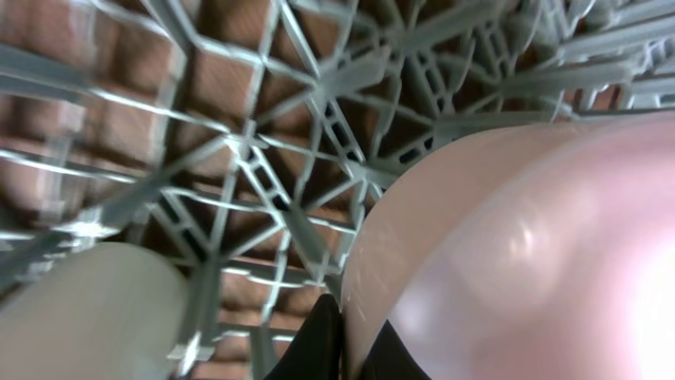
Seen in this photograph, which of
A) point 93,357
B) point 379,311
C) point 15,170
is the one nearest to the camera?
point 379,311

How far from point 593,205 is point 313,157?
0.127 metres

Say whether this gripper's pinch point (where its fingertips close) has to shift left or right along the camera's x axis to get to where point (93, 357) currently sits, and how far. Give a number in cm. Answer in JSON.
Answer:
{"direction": "left", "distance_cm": 7.8}

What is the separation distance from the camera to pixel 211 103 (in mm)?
173

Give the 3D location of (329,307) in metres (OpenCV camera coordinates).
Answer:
(-0.003, 0.028, 0.083)

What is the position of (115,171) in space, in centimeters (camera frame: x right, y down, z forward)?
(-11.0, -0.9, 16.7)

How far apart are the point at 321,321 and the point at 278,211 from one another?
12.1cm

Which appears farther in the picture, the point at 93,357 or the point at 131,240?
the point at 131,240

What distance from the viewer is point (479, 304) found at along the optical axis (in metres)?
0.122

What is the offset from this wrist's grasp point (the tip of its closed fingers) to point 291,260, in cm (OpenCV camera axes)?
(-2.7, 0.7, 10.5)

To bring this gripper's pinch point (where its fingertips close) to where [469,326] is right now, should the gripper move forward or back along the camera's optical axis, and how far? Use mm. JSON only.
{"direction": "forward", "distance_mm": 27}

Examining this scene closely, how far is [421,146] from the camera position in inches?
8.19

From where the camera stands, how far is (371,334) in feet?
0.220

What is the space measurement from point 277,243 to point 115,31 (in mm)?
131

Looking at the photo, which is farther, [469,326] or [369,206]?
[369,206]

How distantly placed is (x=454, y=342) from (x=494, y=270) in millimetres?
29

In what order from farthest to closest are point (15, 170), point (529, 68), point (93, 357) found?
1. point (529, 68)
2. point (15, 170)
3. point (93, 357)

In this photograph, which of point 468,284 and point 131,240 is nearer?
point 468,284

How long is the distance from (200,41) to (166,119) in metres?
0.041

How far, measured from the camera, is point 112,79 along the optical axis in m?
0.160

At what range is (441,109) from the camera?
0.685ft

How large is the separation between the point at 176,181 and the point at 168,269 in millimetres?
45

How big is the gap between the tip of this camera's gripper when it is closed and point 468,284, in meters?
0.052

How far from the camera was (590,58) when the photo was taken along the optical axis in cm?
23.3

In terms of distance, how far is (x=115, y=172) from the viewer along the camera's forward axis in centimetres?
16.7

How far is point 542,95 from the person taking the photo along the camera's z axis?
0.226 meters

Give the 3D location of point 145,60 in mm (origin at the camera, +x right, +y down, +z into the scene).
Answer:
(-93, -62, 162)
